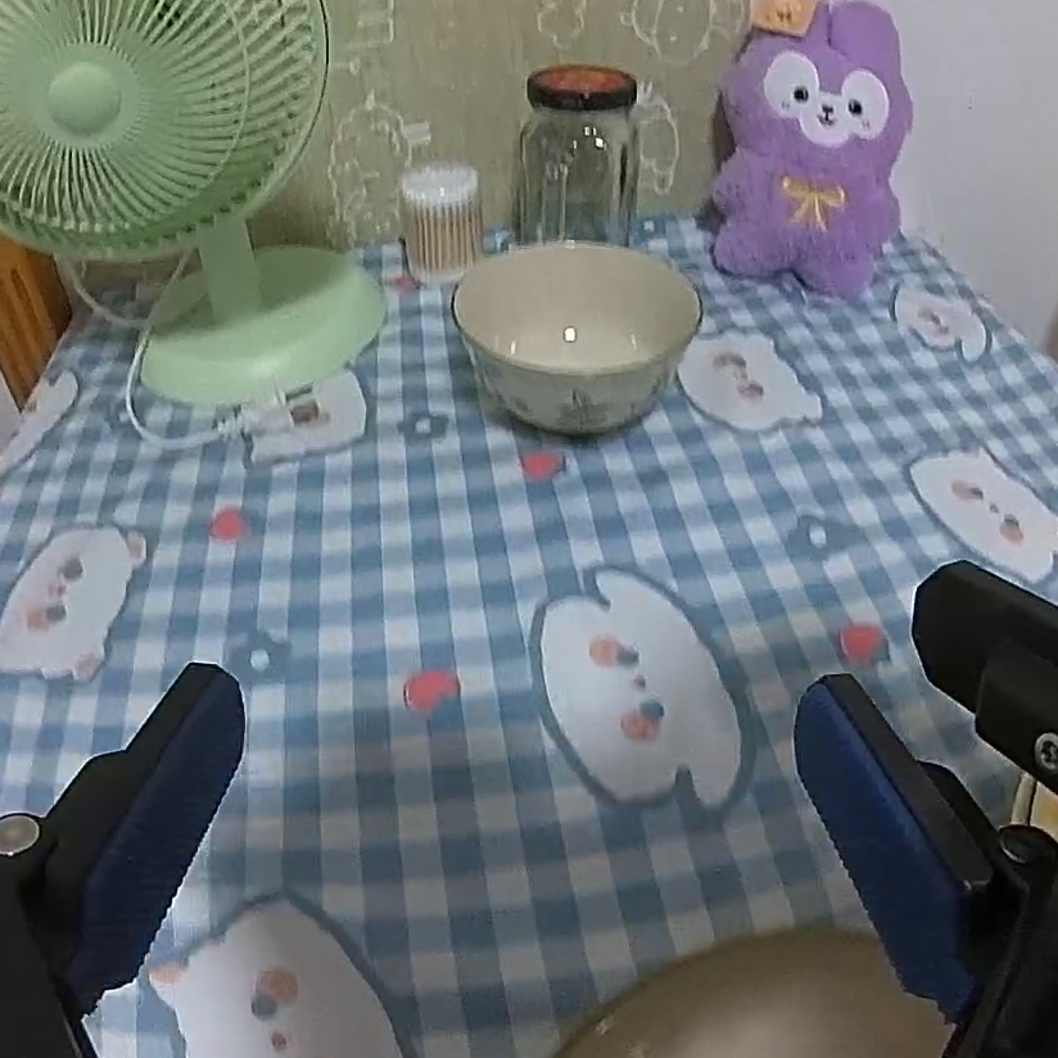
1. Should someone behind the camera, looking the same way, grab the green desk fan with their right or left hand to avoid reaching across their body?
left
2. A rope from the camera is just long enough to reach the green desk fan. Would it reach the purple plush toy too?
no
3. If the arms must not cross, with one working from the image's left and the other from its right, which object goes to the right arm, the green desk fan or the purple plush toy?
the purple plush toy
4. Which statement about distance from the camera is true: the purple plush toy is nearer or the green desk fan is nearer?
the green desk fan is nearer
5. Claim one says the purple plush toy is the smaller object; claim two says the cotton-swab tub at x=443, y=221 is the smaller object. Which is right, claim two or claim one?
claim two
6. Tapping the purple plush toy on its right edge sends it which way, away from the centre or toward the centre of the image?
toward the centre
